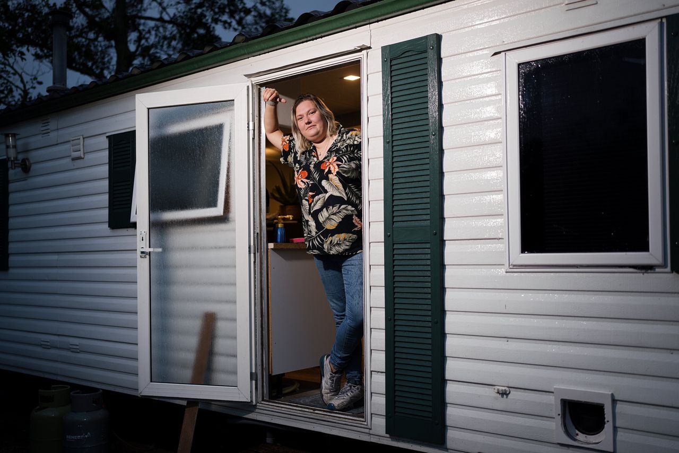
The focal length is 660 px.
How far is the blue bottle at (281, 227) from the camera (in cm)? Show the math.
Edge pixels: (285, 215), (281, 243)
Physical size: about 20.2 cm
Size in the image = sqrt((285 - 281)^2 + (243 - 215)^2) = 28 px
Distance = focal length * physical size / size in the image = 660 * 20.2 / 28 = 476.1 cm
